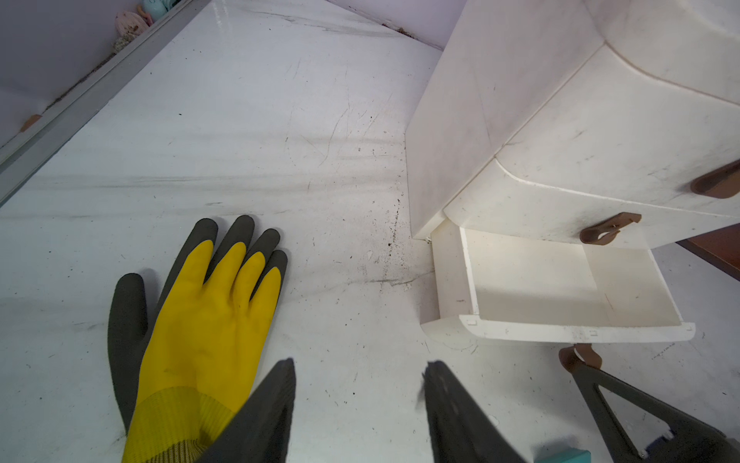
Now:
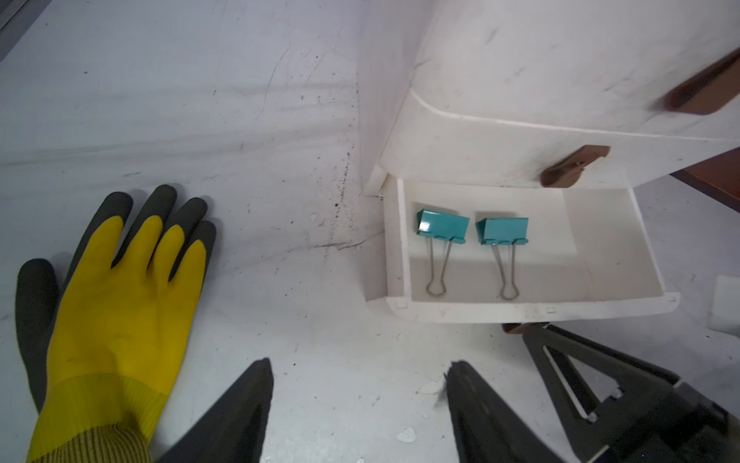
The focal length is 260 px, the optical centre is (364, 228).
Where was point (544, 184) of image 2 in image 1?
[582, 240]
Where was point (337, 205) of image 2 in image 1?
[389, 245]
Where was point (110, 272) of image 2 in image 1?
[201, 290]
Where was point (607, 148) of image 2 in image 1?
[639, 216]
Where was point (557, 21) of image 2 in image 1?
[626, 130]
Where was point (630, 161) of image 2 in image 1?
[654, 227]
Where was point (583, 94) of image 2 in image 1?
[631, 176]
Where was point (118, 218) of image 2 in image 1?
[210, 241]
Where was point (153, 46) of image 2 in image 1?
[237, 97]
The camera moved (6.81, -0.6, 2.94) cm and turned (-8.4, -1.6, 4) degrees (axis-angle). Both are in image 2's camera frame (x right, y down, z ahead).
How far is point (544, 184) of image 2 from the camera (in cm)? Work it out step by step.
In image 1: (582, 240)
Lens distortion: small
With the camera's turn undone = (582, 240) rotated by (8.4, 1.6, -4) degrees = (596, 186)
Shift in x = 596 - 544 = 52 px
Pixels from centre = 596 - 364 = 232 px
Depth = (focal length * move right - pixels from centre * move ahead) / shift = (260 * 6.81 - 232 * 2.94) / 52 = (1770.6 - 682.08) / 52 = 1088.52 / 52 = 20.9 cm
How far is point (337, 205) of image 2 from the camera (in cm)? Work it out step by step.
In image 1: (389, 245)
Lens distortion: small
With the camera's turn undone = (389, 245) rotated by (8.4, 1.6, -4) degrees = (396, 205)
Shift in x = 396 - 337 = 59 px
Pixels from centre = 396 - 364 = 32 px
Depth = (focal length * move right - pixels from centre * move ahead) / shift = (260 * 6.81 - 32 * 2.94) / 59 = (1770.6 - 94.08) / 59 = 1676.52 / 59 = 28.4 cm
